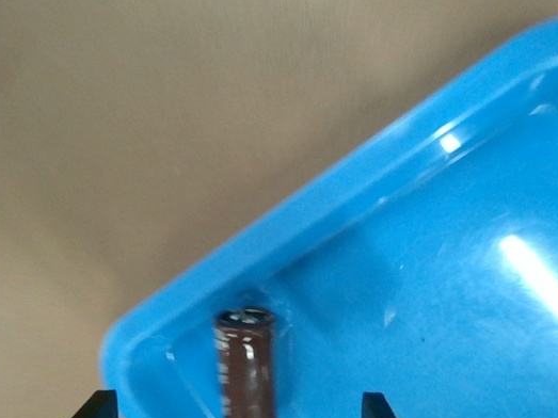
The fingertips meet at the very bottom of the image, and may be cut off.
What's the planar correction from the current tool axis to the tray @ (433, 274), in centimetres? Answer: Shift 8.3 centimetres right and 5.4 centimetres up.
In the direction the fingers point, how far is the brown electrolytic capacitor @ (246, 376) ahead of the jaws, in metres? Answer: 0.020 metres ahead.
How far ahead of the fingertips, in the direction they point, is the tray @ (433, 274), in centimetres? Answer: Estimated 2.0 centimetres.
